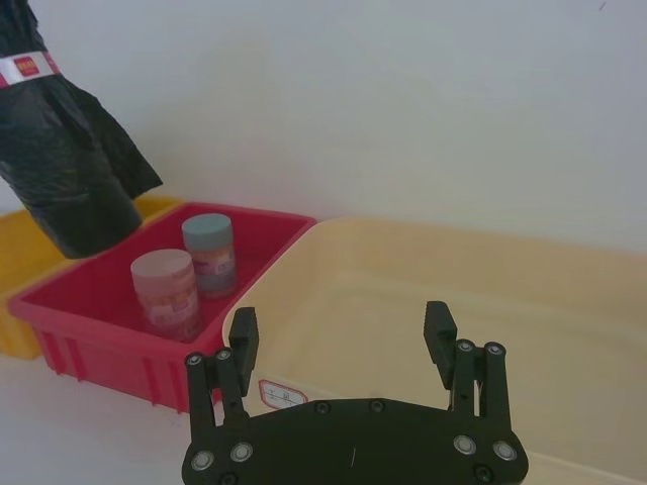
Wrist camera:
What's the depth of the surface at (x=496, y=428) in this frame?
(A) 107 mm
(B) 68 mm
A

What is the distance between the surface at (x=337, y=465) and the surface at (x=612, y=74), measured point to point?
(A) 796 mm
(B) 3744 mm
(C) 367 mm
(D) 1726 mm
C

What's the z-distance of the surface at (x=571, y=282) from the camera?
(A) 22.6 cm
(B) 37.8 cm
B

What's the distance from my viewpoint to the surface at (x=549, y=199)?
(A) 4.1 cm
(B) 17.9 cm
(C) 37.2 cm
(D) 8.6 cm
C

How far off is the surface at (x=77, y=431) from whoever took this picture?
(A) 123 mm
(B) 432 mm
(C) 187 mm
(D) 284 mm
D

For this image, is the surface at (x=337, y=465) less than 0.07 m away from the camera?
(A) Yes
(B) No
B

